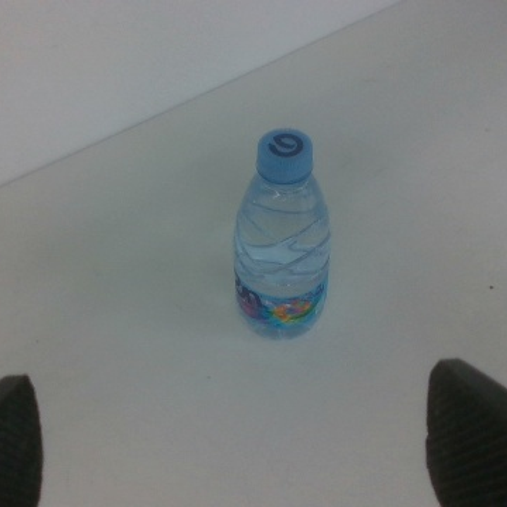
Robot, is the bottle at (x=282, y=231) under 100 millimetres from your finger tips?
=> No
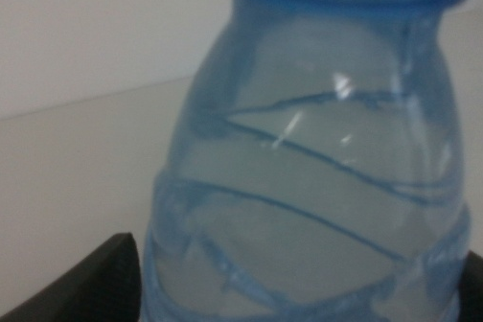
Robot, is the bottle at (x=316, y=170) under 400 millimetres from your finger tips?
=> Yes
